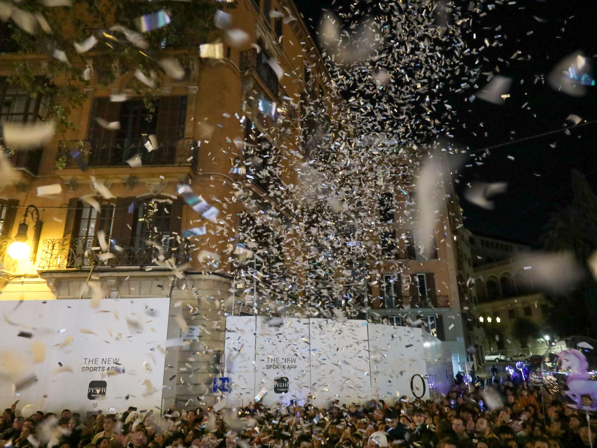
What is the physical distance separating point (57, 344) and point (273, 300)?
781 centimetres

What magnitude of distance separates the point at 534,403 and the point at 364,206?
9.43 metres

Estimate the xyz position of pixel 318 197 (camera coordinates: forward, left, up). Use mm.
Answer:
(17169, -787, 1000)

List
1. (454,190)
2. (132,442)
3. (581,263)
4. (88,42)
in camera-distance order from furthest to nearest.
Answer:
(454,190), (581,263), (88,42), (132,442)

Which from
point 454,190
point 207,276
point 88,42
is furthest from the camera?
point 454,190

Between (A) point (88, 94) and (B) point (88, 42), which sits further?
(A) point (88, 94)

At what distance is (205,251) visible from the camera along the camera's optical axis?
1247cm

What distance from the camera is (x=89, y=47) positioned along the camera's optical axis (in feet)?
30.4

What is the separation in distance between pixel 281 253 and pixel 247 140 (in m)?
3.98

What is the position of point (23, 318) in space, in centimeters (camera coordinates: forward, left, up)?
(711, 434, -149)

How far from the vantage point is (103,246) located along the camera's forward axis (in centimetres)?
1252

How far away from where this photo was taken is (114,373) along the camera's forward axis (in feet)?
22.9

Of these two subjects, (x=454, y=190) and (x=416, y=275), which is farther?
(x=454, y=190)

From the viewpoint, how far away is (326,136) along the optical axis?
18.0m

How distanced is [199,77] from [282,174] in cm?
485

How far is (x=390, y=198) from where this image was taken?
72.4ft

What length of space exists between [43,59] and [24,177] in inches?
148

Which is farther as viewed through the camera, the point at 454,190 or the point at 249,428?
the point at 454,190

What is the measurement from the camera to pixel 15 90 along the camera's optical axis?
1352cm

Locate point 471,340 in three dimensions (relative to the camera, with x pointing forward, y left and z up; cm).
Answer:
(3563, -1376, -925)

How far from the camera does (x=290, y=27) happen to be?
1845cm

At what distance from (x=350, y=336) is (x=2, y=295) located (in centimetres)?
970

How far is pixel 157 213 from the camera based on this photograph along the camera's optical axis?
12.9 metres
